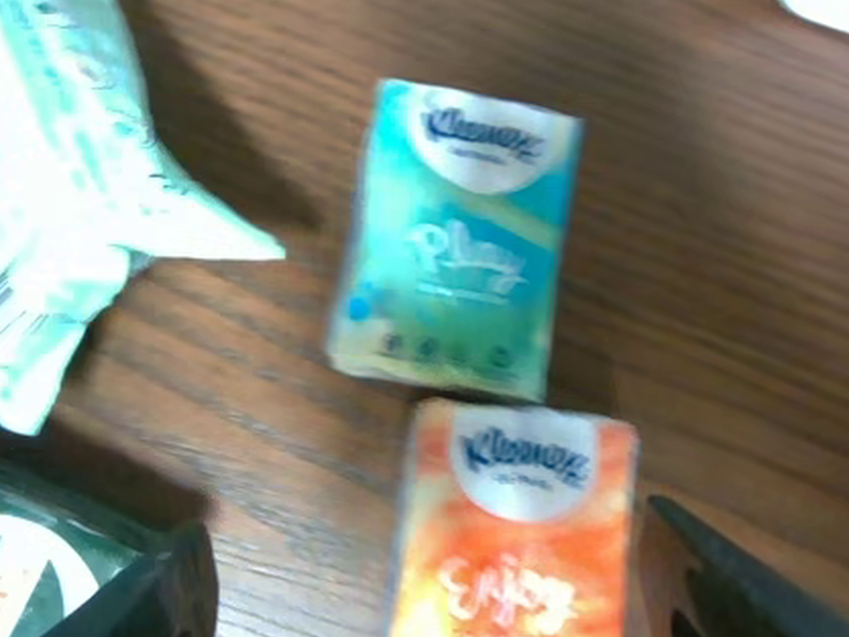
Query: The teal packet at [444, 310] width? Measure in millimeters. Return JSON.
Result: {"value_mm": 49}
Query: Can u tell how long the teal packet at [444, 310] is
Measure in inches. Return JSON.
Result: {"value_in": 2.8}
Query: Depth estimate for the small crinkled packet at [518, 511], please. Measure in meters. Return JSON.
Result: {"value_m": 0.144}
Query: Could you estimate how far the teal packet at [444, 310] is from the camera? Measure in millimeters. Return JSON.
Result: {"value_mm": 153}
